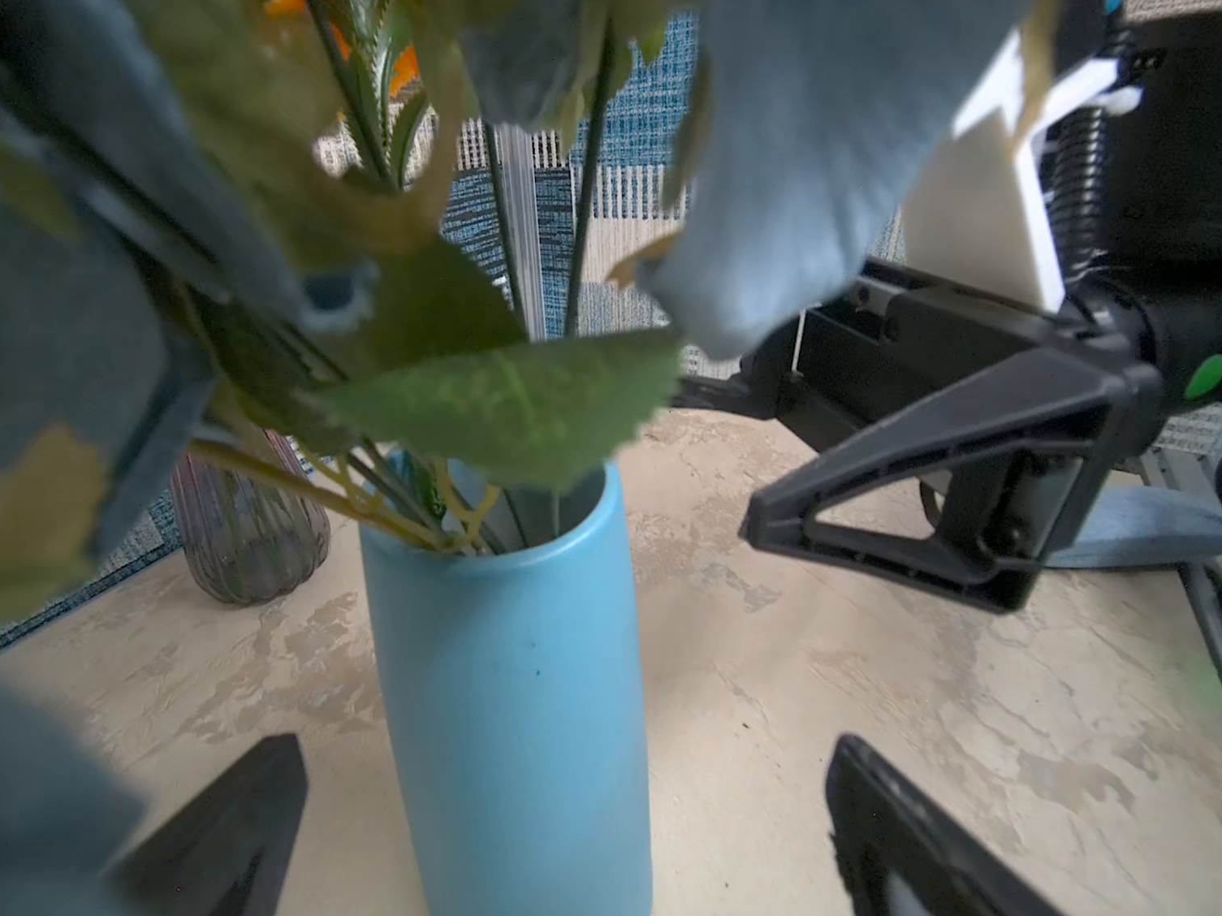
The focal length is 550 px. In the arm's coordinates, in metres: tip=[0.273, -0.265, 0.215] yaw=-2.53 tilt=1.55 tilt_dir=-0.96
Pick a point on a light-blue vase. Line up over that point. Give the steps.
Light-blue vase: at (505, 640)
Spot straight below the gripper: below the image
Offset right in the image: about -0.011 m
Offset up in the image: about 0.032 m
Image right, in the arm's axes = (cos(yaw), sin(yaw)) = (cos(-2.53), sin(-2.53)) = (-0.819, -0.574)
Image up, in the arm's axes = (-sin(yaw), cos(yaw)) = (0.574, -0.819)
Move = offset right * image right + offset up * image up = -0.011 * (-0.819, -0.574) + 0.032 * (0.574, -0.819) = (0.027, -0.020) m
Goal = tip + move = (0.273, -0.265) + (0.027, -0.020) = (0.300, -0.285) m
Length of the move = sqrt(0.027^2 + (-0.020)^2) = 0.034 m
Already lined up (within 0.02 m)? 0.034 >= 0.02, so no
